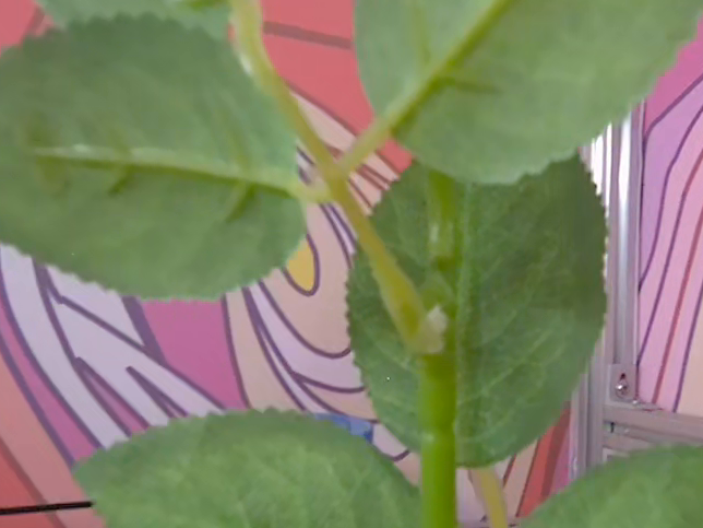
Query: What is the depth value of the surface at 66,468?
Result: 439 mm.
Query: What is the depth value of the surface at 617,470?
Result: 77 mm.
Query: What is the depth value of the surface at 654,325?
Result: 542 mm.
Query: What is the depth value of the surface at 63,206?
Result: 82 mm.
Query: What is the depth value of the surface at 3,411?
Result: 430 mm.
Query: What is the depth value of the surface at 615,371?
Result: 549 mm.
